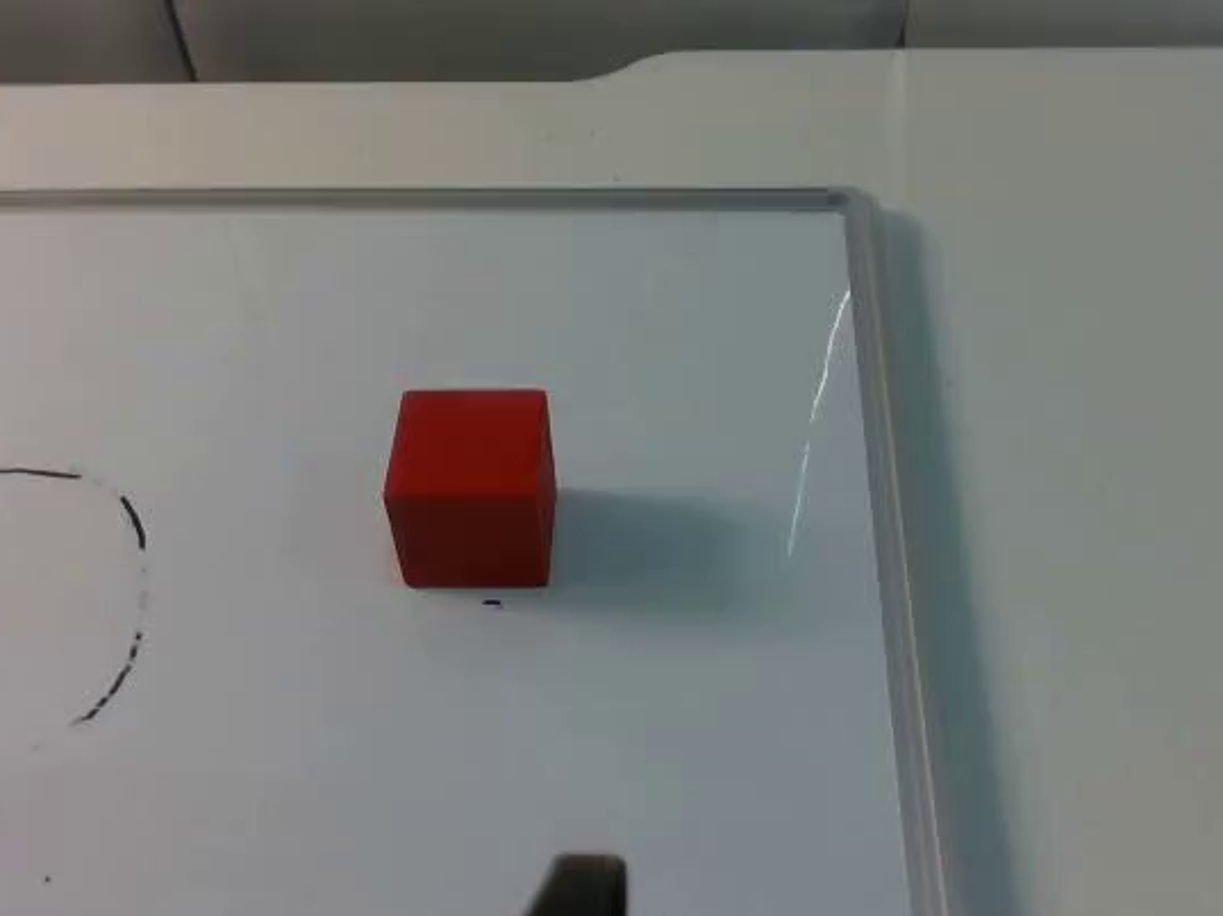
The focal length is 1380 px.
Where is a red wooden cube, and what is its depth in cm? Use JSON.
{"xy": [471, 489], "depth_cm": 43.9}
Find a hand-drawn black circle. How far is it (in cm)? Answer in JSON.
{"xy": [114, 592], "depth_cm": 48.0}
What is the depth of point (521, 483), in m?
0.440
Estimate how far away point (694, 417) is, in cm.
53.3
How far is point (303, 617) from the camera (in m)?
0.471
